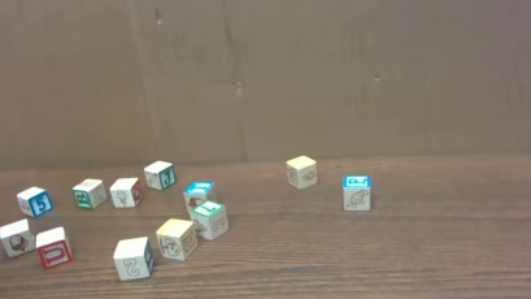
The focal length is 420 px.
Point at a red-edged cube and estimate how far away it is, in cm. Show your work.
Location: (53, 243)
Edge pixels: (47, 230), (58, 263)
Size in the image = √((58 - 47)² + (263 - 230)²) = 35 px
Physical size ≈ 3.9 cm
Distance from the camera = focal length × physical size / size in the image = 420 × 3.9 / 35 = 46.8 cm
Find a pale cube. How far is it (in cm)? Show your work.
Location: (174, 235)
Edge pixels: (157, 239), (196, 239)
Size in the image = 196 - 157 = 39 px
Physical size ≈ 4.1 cm
Distance from the camera = focal length × physical size / size in the image = 420 × 4.1 / 39 = 44.2 cm
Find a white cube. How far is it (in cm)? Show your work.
Location: (134, 259)
Edge pixels: (130, 240), (136, 278)
Size in the image = √((136 - 130)² + (278 - 240)²) = 38 px
Physical size ≈ 3.9 cm
Distance from the camera = focal length × physical size / size in the image = 420 × 3.9 / 38 = 43.1 cm
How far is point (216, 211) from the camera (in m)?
0.468
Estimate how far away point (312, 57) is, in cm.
57.3
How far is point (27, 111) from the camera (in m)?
0.724
